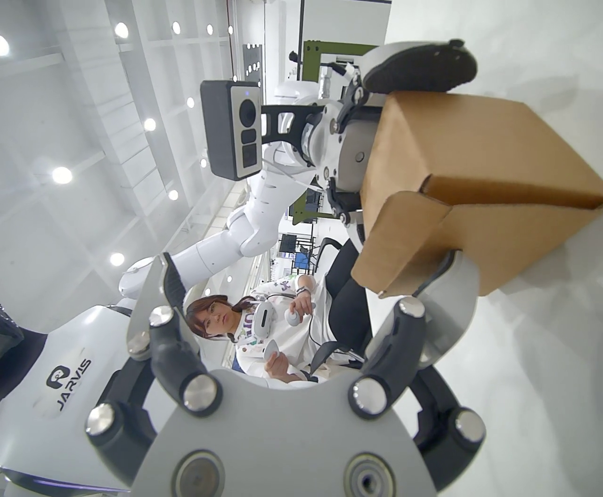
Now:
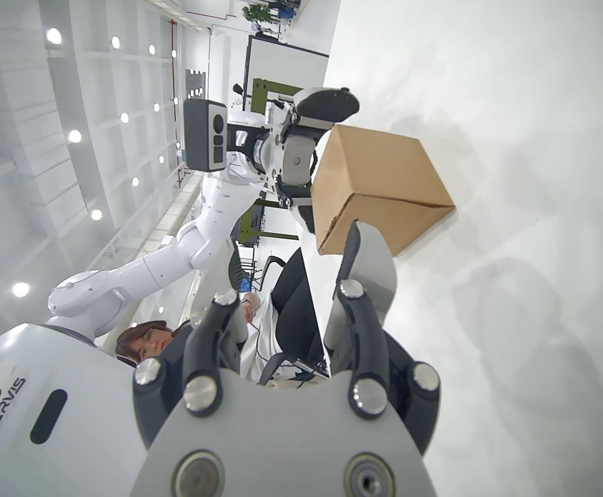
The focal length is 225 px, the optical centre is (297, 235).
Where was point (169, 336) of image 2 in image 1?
[229, 310]
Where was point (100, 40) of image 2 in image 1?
[163, 27]
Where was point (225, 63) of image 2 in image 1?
[281, 32]
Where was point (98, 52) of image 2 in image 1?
[162, 41]
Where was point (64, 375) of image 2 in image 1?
[124, 358]
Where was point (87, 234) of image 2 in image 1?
[167, 212]
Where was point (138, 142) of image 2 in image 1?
[204, 125]
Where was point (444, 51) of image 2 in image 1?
out of view
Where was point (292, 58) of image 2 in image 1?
[350, 10]
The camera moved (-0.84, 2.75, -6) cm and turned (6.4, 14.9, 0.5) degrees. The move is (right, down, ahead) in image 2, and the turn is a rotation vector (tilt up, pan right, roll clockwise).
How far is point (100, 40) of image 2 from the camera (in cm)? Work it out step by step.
In image 1: (163, 27)
Lens distortion: too large to triangulate
Depth by eye ~ 361.4 cm
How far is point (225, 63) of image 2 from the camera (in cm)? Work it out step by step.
In image 1: (281, 32)
Lens distortion: too large to triangulate
Depth by eye ~ 510.5 cm
